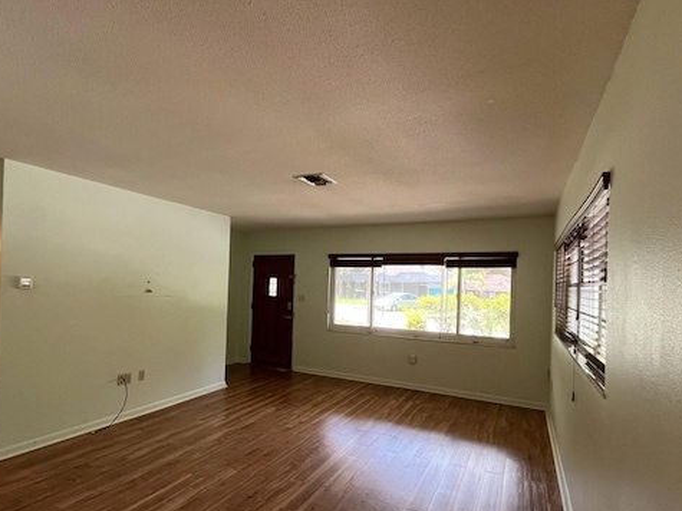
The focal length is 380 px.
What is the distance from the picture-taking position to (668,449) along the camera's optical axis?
938mm

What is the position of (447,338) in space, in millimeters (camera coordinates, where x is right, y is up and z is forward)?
(1487, -1192, 5314)

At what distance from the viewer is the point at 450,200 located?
13.6 feet

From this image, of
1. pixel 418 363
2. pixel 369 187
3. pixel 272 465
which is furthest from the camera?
pixel 418 363

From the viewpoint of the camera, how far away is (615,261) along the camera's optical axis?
5.34ft

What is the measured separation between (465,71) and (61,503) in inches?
137

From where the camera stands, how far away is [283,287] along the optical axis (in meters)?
6.61

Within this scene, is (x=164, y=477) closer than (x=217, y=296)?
Yes

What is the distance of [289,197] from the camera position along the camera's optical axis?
4113 mm

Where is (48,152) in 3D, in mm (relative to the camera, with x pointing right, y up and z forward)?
(-2237, 771, 2818)

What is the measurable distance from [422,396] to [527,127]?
12.8ft

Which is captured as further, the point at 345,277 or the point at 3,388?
the point at 345,277

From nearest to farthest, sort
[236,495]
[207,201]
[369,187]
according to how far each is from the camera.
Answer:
1. [236,495]
2. [369,187]
3. [207,201]

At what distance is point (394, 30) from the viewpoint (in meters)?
1.46

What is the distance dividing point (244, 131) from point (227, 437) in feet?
9.20

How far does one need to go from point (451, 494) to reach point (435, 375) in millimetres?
2737

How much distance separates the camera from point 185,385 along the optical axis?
458cm

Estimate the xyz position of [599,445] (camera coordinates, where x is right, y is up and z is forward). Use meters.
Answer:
(1.16, -0.86, 1.68)

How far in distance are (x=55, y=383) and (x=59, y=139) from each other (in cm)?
217

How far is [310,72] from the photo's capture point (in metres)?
1.72

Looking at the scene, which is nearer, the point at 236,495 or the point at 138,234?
the point at 236,495

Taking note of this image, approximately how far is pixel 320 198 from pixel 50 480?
11.1 feet

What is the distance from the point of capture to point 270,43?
153 cm
